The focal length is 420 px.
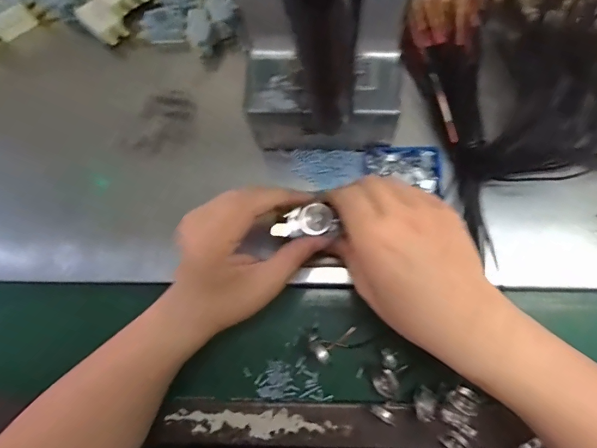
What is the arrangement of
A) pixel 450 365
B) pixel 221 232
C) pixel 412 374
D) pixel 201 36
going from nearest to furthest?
pixel 450 365, pixel 221 232, pixel 412 374, pixel 201 36

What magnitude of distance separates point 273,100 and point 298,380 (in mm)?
244

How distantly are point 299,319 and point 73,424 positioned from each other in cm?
19.9

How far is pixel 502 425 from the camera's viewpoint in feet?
1.099

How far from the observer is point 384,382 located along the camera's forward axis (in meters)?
0.354

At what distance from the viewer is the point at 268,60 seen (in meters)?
0.338

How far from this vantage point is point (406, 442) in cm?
35.3

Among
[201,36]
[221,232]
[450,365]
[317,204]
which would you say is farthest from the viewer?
[201,36]

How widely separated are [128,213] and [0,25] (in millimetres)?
999

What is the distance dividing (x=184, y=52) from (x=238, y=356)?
0.313m

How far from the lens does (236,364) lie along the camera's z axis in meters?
0.388

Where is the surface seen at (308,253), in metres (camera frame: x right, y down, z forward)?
(0.008, 0.022, 0.310)

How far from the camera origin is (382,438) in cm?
35.9

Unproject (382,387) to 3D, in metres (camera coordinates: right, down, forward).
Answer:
(0.073, 0.140, 0.353)

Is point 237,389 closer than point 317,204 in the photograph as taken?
No

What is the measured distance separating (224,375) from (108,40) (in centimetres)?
35.5

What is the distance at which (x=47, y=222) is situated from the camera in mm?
1271

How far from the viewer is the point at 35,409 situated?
1.151 ft

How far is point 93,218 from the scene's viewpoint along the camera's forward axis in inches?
53.16

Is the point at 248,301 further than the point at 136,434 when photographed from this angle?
No

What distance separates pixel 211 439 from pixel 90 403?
10.4cm

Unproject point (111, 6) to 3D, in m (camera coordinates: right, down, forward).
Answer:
(-0.185, -0.217, 0.436)

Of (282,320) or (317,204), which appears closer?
(317,204)
